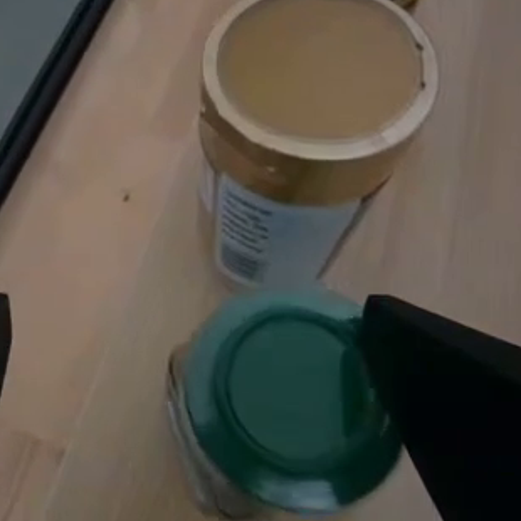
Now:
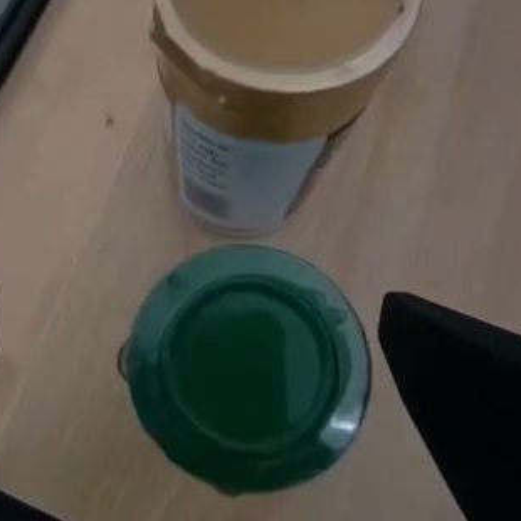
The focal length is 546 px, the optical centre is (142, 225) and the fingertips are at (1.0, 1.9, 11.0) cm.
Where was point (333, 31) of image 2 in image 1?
[364, 106]
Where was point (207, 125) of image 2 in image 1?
[253, 192]
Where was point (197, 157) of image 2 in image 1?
[239, 223]
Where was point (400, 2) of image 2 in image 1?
[421, 79]
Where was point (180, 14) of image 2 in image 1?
[228, 95]
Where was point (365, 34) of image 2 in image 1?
[393, 106]
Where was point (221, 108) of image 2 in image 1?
[267, 176]
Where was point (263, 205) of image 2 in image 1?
[297, 266]
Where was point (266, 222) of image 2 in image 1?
[300, 282]
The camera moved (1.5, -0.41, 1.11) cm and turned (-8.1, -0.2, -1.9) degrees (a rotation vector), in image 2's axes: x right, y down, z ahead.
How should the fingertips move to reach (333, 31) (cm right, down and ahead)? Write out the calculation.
In image 1: (364, 106)
Lens distortion: small
Corrected for the turn = (364, 106) rotated by (8.1, 0.2, 1.9) degrees = (381, 30)
Shift in x = 381 − 333 = 48 px
Pixels from centre = 381 − 142 = 239 px
Depth = (focal length × move right − pixels from centre × move ahead) / shift = (546 × 1.5 − 239 × 1.11) / 48 = (819 − 265.29) / 48 = 553.71 / 48 = 11.5 cm
Right of the camera = (x − centre x) × depth / focal length = (333 − 142) × 11.5 / 546 = 4.0 cm
Down from the camera = (y − centre y) × depth / focal length = (31 − 225) × 11.5 / 546 = -4.1 cm
Offset = (right, down, depth) − fingertips = (4.0, -4.1, 11.5) − (1.0, 1.9, 11.0) = (3.0, -6.0, 0.5) cm
Between the fingers? no
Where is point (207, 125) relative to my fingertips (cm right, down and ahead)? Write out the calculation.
In image 1: (253, 192)
Lens distortion: small
Corrected for the turn = (253, 192) rotated by (8.1, 0.2, 1.9) degrees = (259, 117)
Shift in x = 259 − 207 = 52 px
Pixels from centre = 259 − 142 = 117 px
Depth = (focal length × move right − pixels from centre × move ahead) / shift = (546 × 1.5 − 117 × 1.11) / 52 = (819 − 129.87) / 52 = 689.13 / 52 = 13.3 cm
Right of the camera = (x − centre x) × depth / focal length = (207 − 142) × 13.3 / 546 = 1.6 cm
Down from the camera = (y − centre y) × depth / focal length = (125 − 225) × 13.3 / 546 = -2.4 cm
Offset = (right, down, depth) − fingertips = (1.6, -2.4, 13.3) − (1.0, 1.9, 11.0) = (0.6, -4.3, 2.3) cm
Between the fingers? no
